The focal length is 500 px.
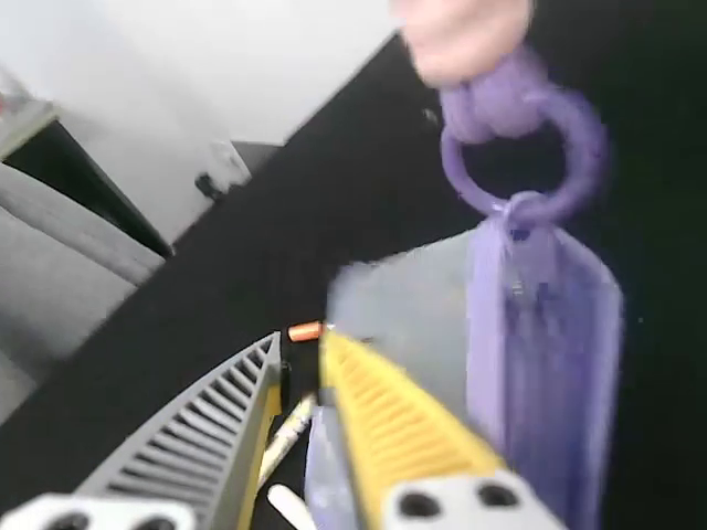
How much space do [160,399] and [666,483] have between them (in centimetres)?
37.3

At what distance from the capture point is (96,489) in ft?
0.26

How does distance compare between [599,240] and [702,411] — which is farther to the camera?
[599,240]

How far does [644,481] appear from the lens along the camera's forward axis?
0.764 ft

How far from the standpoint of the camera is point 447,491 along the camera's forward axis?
0.253 ft

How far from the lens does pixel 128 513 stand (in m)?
0.07

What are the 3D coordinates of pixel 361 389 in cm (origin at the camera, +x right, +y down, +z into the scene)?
(0.5, 3.0, 11.6)

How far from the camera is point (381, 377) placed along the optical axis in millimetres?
120

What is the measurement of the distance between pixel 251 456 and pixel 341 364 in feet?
0.11

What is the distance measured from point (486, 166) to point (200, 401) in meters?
0.41

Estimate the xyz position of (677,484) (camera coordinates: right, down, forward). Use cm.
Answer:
(15.3, 10.2, 22.6)

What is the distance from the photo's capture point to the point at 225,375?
11.4 centimetres

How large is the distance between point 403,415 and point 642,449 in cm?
20.1

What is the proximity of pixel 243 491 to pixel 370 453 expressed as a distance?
0.98 inches

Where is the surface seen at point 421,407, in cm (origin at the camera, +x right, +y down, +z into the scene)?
(1.7, 3.1, 10.5)

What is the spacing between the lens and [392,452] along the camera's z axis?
0.306 ft

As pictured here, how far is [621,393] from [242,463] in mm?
240

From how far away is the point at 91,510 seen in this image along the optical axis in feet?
0.24

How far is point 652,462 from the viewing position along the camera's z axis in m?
0.24
